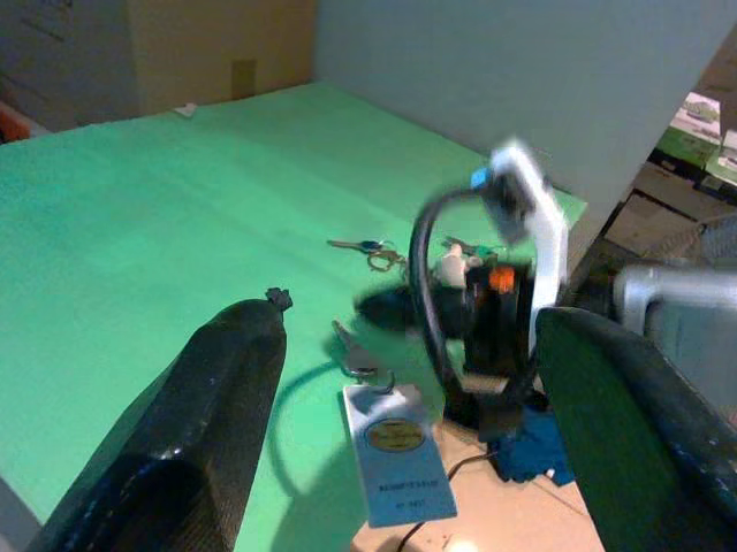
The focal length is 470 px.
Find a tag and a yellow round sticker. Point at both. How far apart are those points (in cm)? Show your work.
Tag: at (405, 483), depth ≈ 25.0 cm
Yellow round sticker: at (395, 434), depth ≈ 26.9 cm
Offset in the image plane ≈ 2.1 cm
Depth offset = 26.9 - 25.0 = 1.9 cm
Total distance = √(offset in the image plane² + depth offset²) = √(2.1² + 1.9²) = 2.8 cm
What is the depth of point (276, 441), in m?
0.250
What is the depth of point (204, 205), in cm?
41.6
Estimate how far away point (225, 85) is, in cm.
61.6
